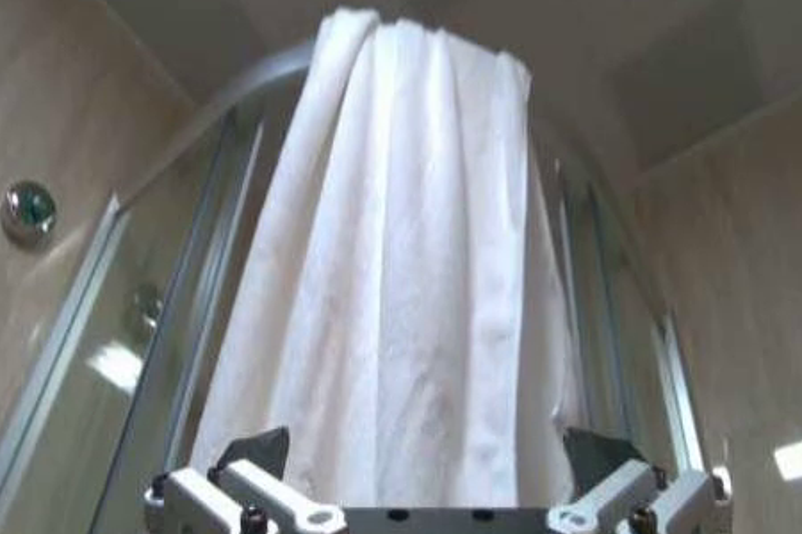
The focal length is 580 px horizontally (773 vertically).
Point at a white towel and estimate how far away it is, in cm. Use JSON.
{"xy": [398, 331], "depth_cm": 57.9}
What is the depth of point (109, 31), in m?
1.358
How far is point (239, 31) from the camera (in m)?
1.374
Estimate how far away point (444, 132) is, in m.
0.801
